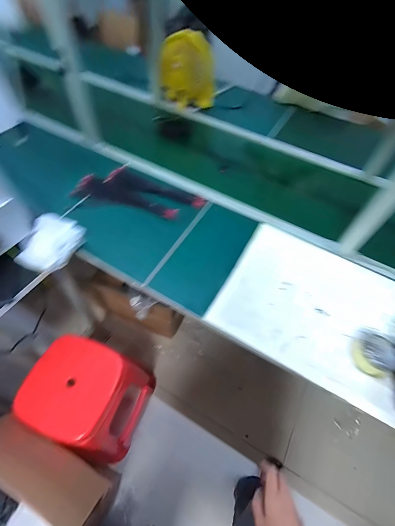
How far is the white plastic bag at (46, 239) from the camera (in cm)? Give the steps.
Edges: (66, 217), (37, 272)
Physical span ≈ 17.1 cm
Span in pixels = √((66 - 37)² + (272 - 217)²) = 62 px
Focal length ≈ 260 px
Depth = focal length · physical span / span in pixels = 260 · 17.1 / 62 = 71.7 cm
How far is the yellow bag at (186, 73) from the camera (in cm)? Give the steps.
Edges: (185, 28), (185, 108)
Physical span ≈ 35.0 cm
Span in pixels = 108 - 28 = 80 px
Depth = focal length · physical span / span in pixels = 260 · 35.0 / 80 = 113.8 cm
